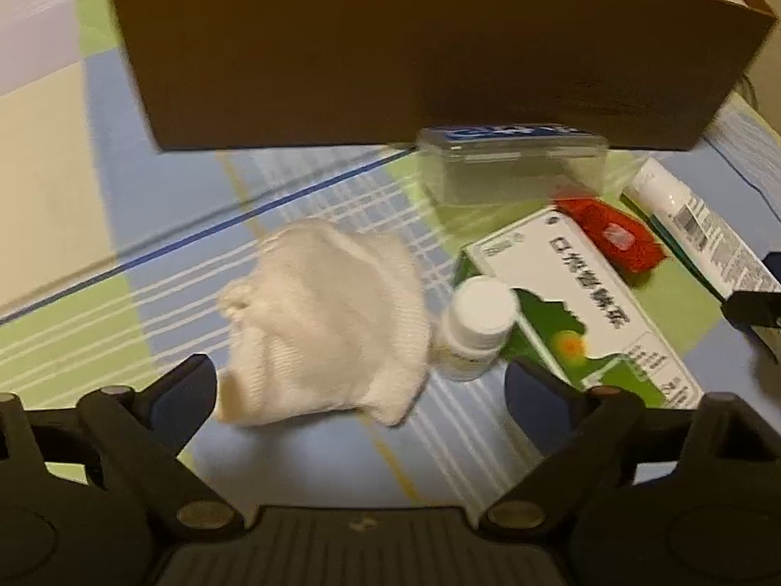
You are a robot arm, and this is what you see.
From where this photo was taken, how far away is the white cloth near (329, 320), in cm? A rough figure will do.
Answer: It's 18 centimeters away.
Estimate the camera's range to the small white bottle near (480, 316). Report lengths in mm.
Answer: The small white bottle near (480, 316) sits about 186 millimeters away.
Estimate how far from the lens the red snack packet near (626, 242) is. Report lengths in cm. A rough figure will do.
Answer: Looks like 23 centimeters.
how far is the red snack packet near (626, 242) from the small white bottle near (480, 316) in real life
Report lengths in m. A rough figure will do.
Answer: Best guess: 0.10 meters.
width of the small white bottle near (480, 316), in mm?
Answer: 25 millimeters
